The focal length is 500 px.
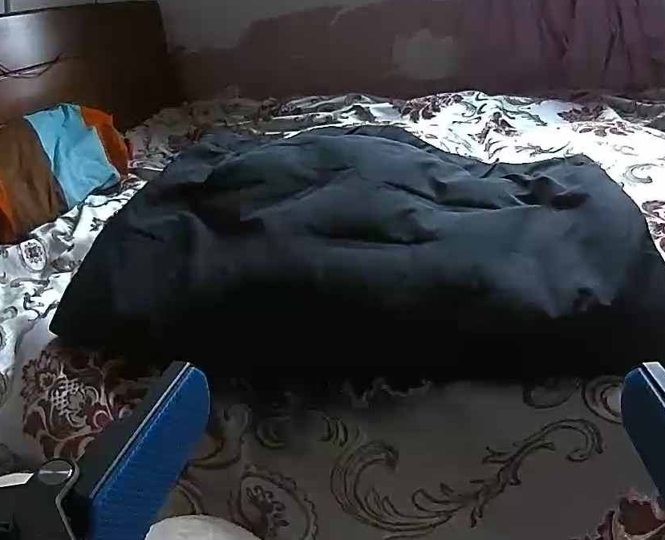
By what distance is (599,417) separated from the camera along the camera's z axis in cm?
26.2

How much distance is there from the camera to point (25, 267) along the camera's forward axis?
699 mm

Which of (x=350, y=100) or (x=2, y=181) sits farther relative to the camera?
(x=350, y=100)

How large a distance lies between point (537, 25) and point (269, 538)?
1.410 meters

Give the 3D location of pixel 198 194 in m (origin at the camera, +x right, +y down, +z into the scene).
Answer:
(-0.126, -0.068, 0.445)

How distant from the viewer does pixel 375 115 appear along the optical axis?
1.206m

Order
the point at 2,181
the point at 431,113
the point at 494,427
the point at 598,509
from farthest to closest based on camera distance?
the point at 431,113 > the point at 2,181 > the point at 494,427 > the point at 598,509

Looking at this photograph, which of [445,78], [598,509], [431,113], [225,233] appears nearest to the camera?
[598,509]

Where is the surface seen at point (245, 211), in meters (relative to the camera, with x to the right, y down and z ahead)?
(-0.072, -0.047, 0.397)

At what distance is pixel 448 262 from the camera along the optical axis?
31.9 centimetres

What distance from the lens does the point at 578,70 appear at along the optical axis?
121.6cm

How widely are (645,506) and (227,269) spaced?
12.61 inches

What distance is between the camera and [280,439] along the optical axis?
1.097ft

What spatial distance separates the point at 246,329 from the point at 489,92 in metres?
1.283

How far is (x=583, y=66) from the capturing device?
1205mm

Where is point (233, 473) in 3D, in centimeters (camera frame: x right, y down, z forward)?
(-7.3, 14.2, 32.2)

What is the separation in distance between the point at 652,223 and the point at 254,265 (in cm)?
39.4

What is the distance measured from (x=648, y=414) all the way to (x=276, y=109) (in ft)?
4.490

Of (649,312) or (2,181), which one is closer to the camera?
(649,312)

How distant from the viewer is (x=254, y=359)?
350 mm

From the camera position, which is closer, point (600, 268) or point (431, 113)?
point (600, 268)

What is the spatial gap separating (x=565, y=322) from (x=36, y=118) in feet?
3.895

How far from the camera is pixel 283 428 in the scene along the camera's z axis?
1.124 feet
